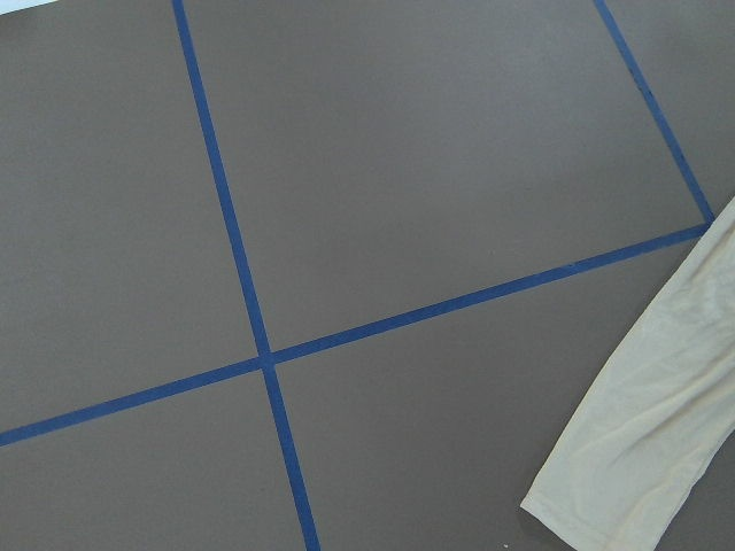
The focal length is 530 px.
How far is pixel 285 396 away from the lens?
41.8cm

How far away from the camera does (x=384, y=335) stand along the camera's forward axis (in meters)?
0.433

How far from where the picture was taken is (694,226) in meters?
0.464

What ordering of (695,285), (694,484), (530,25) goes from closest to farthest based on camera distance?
(694,484) < (695,285) < (530,25)

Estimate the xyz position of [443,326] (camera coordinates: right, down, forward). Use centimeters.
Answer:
(6.2, 3.9, 43.6)

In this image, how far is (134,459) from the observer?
0.403 m

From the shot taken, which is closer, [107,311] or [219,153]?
[107,311]

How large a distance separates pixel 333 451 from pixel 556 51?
42.0cm

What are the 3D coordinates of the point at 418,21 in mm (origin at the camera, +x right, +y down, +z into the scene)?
(49, -250, 517)

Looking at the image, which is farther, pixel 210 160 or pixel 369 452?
pixel 210 160

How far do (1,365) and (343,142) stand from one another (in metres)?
0.334

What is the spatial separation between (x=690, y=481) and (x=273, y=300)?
0.350 metres

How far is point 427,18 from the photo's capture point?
20.41 inches

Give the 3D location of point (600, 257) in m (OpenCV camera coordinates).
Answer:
(0.198, -0.018, 0.455)

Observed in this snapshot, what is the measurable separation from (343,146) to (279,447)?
0.858 ft

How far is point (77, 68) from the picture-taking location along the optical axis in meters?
0.496

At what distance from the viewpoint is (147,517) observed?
0.392 metres

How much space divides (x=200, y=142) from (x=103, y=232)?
11.3cm

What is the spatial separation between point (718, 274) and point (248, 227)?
39.8 cm

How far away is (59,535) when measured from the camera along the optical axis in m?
0.387

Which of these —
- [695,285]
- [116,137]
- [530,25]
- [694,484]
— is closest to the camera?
[694,484]

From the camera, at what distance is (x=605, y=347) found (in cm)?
43.4

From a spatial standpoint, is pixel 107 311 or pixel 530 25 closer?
pixel 107 311
